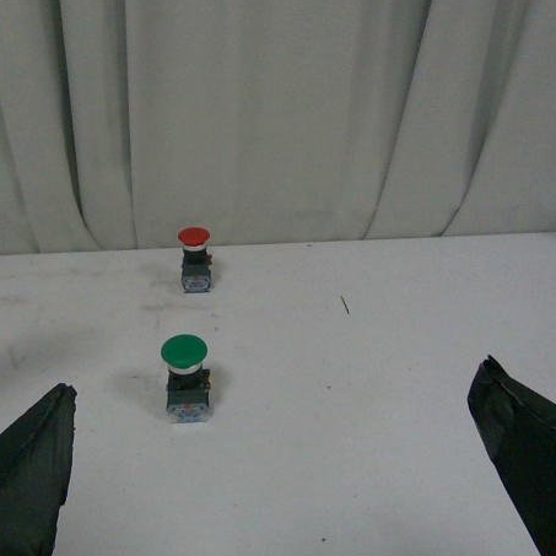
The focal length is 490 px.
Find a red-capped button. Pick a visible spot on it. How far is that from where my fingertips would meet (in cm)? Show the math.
Where the fingertips would meet: pixel (253, 385), depth ≈ 10.0 cm
Red-capped button: pixel (194, 236), depth ≈ 58.3 cm
Forward = object depth − fingertip depth = 58.3 − 10.0 = 48.3 cm
Right of the fingertips ≈ -3.3 cm
Down from the fingertips ≈ -7.0 cm
Total distance = √(forward² + right² + down²) = √(48.3² + (-3.3)² + (-7.0)²) = 48.9 cm
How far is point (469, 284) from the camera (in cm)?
61.4
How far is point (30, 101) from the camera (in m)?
0.564
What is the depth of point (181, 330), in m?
0.547
